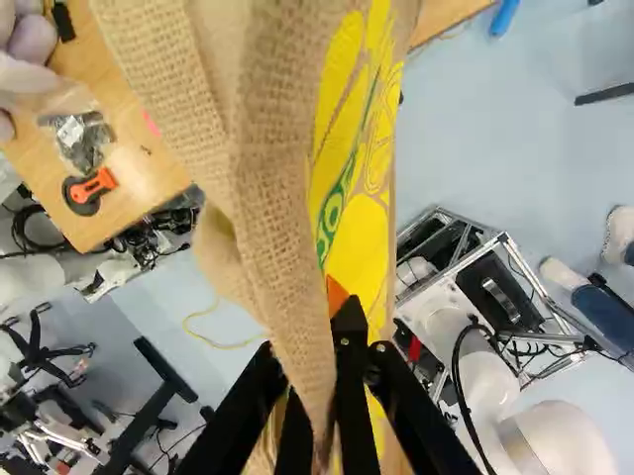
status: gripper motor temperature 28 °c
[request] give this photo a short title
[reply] gripper holding burlap in a lab
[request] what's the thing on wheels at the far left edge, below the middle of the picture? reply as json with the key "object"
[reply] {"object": "black wheeled chair base"}
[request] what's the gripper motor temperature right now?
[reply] 28 °c
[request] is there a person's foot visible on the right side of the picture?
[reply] yes, there's a shoe and part of a leg at the right edge.
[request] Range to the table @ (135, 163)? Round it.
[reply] 48 cm
